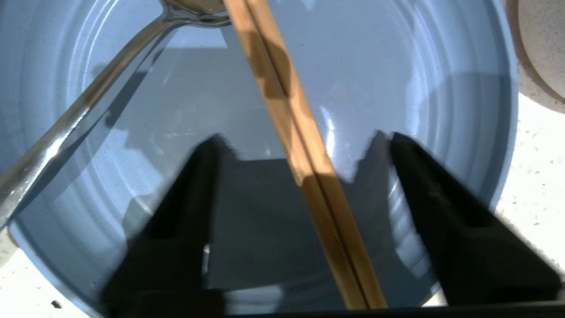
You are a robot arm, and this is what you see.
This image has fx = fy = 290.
1. So how far away from us is the spot at column 527, row 80 in this picture?
[A] 60.3 cm [B] 13.2 cm [C] 129.0 cm [D] 28.2 cm
B
